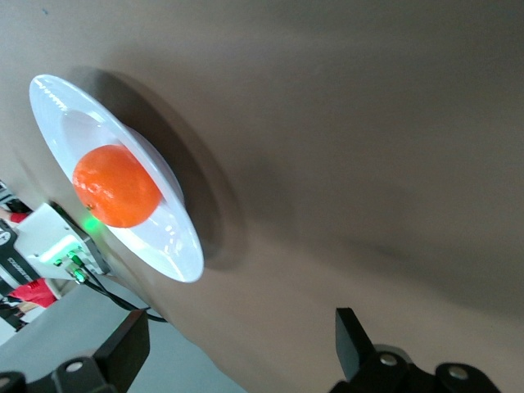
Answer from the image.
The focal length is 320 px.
If this photo were placed immediately to the left of another photo, would the orange at <113, 186> be closer to the join than to this photo's outer edge?
=> no
Would the orange at <113, 186> survive a crop that discards the left half of the image?
=> no
Which way, left or right, is the wrong direction to pan the camera to centre the white plate at <75, 124>?
=> right
